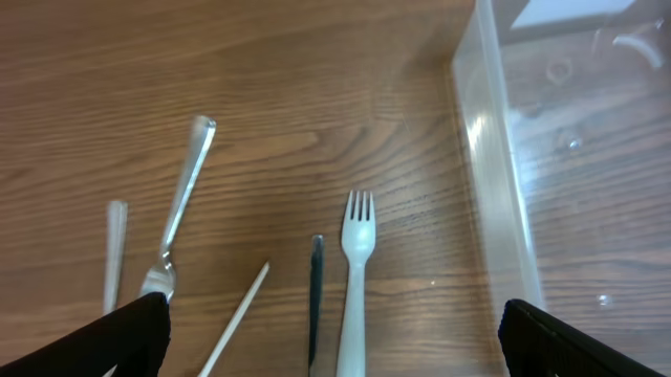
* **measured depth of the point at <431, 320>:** 26.0 cm.
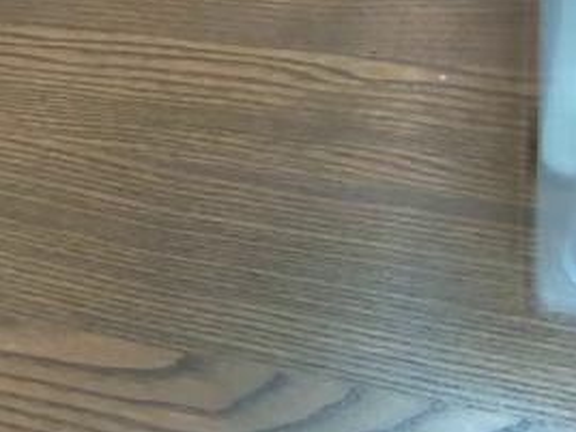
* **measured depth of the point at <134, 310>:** 29.0 cm.
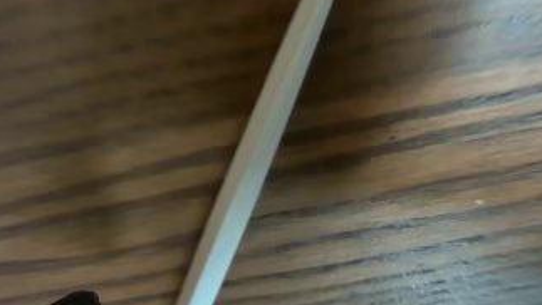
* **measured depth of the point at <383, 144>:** 9.6 cm.
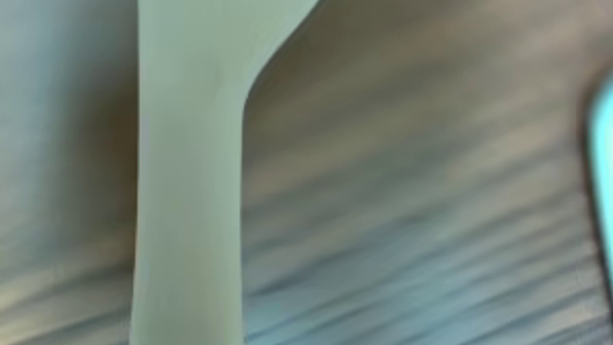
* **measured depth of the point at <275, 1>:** 11.6 cm.
